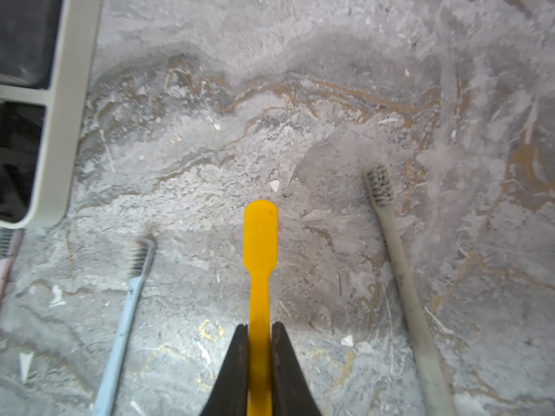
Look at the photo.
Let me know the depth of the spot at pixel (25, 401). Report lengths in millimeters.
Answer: 145
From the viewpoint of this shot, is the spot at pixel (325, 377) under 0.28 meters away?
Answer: Yep.
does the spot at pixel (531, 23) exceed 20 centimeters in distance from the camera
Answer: Nope.
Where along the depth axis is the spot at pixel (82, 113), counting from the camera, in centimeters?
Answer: 14.2
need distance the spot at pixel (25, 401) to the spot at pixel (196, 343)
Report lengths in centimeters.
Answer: 13.0
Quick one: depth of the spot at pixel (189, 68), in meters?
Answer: 0.136
